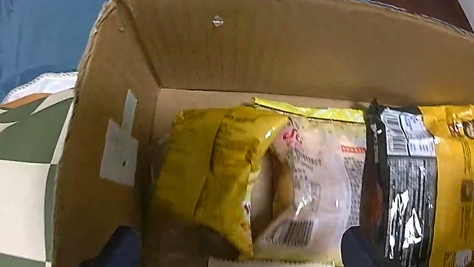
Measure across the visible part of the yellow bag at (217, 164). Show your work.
Physical size ≈ 6.8 cm
Opposite edges: (202, 227), (232, 107)
Apparent size = √((232 - 202)² + (227 - 107)²) = 124 px
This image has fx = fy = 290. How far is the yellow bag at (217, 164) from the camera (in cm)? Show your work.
Distance = focal length × physical size / apparent size = 290 × 6.8 / 124 = 15.9 cm
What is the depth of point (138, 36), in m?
0.137
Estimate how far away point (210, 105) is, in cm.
20.1
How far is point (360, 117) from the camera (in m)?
0.192
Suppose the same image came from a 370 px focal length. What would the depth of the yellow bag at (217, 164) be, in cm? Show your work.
Distance = focal length × physical size / apparent size = 370 × 6.8 / 124 = 20.3 cm
